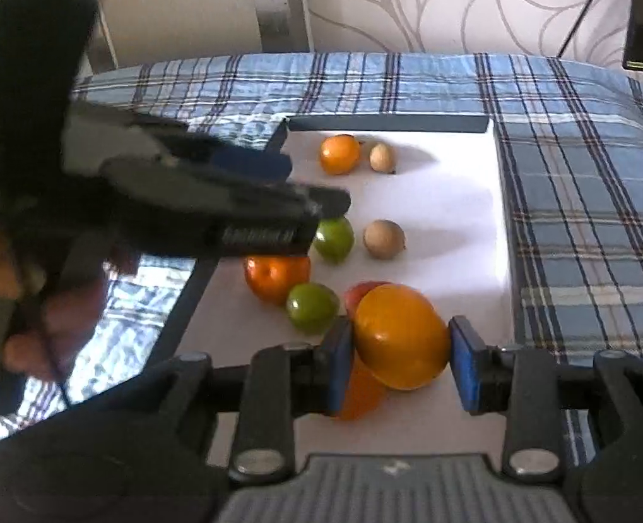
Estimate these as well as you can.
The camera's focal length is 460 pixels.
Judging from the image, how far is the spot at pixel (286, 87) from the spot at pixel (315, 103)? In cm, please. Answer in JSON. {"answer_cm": 5.6}
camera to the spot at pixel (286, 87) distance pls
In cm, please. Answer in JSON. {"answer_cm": 50.3}
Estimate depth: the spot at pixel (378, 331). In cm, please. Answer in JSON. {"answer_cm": 12.7}
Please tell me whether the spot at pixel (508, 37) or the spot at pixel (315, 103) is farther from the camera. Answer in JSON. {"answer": "spot at pixel (508, 37)"}
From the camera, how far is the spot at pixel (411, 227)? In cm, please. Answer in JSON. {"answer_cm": 31.4}
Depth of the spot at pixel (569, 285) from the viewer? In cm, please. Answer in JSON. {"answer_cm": 25.4}
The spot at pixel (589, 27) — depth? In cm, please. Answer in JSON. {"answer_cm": 52.5}
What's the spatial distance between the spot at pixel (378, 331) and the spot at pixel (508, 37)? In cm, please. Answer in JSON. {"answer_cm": 61.4}
